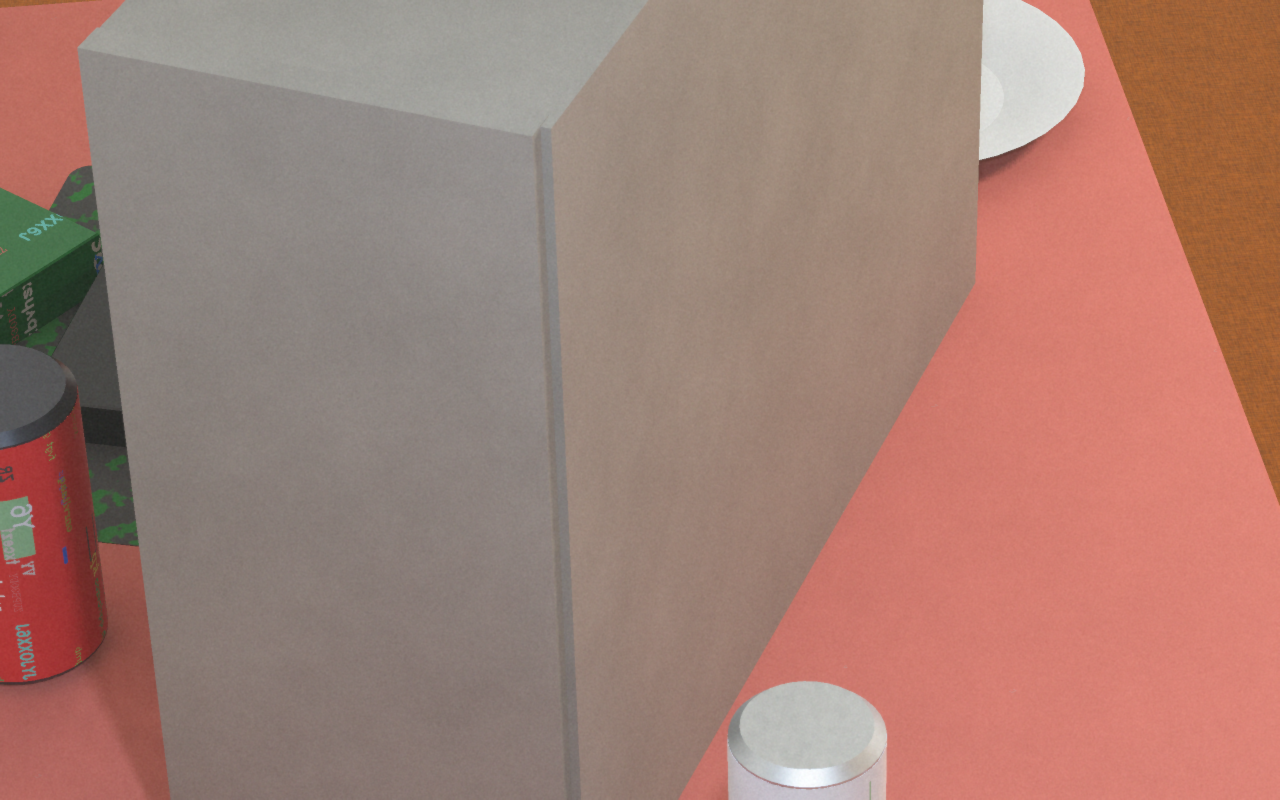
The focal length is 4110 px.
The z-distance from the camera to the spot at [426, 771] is one hundred forty-four centimetres.
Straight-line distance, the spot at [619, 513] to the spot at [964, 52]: thirty-eight centimetres.
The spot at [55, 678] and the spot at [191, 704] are sixteen centimetres apart.
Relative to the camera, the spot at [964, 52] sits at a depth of one hundred seventy-one centimetres.
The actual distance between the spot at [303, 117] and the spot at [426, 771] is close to twenty-seven centimetres.
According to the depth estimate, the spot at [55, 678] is one hundred sixty centimetres from the camera.
